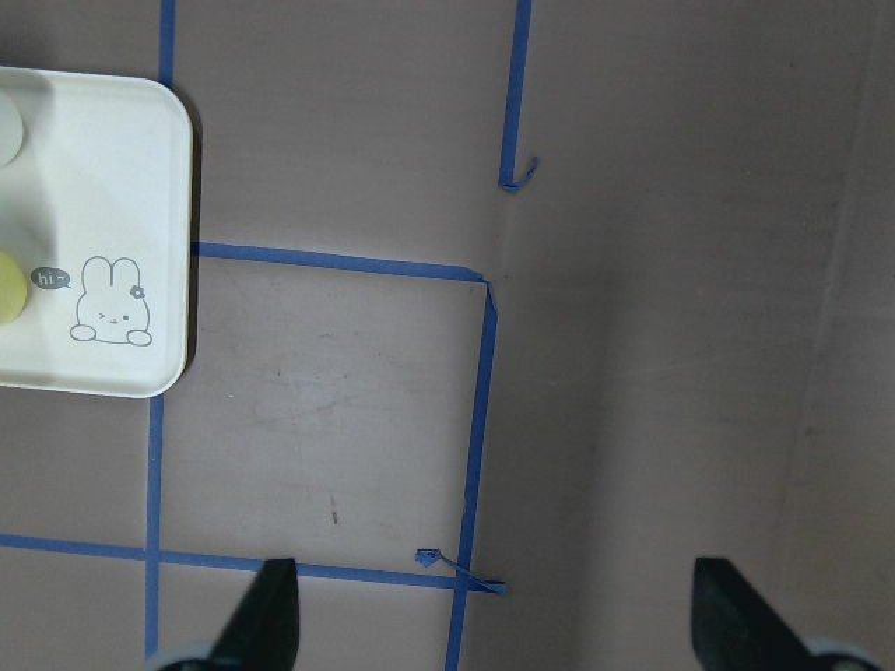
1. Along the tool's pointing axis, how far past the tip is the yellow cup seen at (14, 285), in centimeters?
Approximately 29.5 cm.
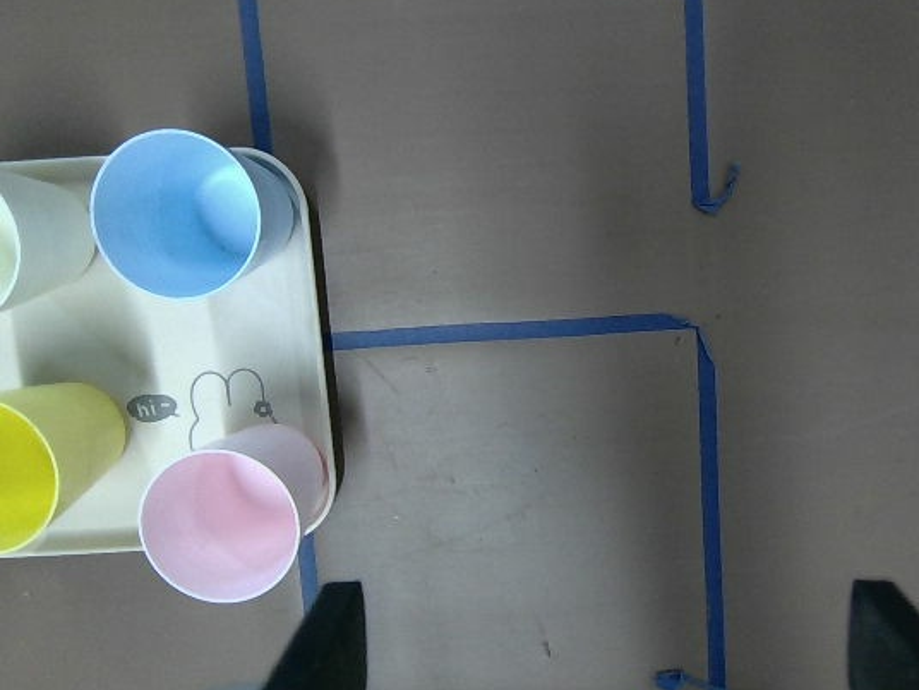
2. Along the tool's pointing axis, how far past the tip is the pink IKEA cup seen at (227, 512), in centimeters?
Approximately 27.5 cm.
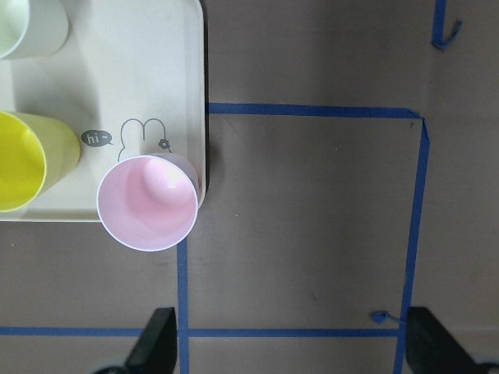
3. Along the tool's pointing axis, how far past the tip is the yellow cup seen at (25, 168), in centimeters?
Approximately 18.9 cm.
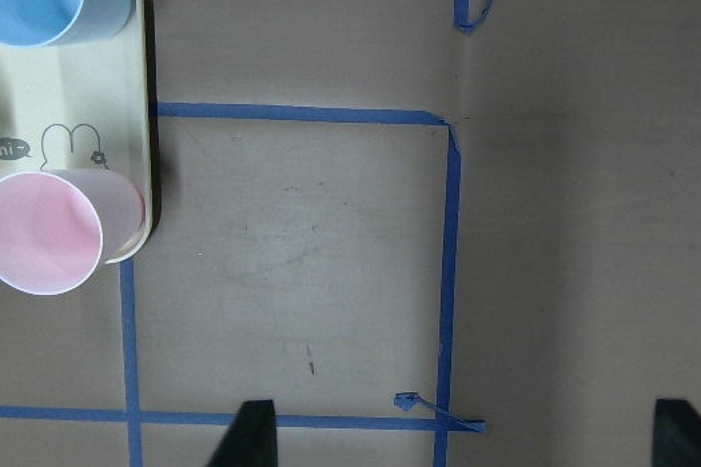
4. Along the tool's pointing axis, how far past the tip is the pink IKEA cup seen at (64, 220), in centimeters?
Approximately 28.1 cm.
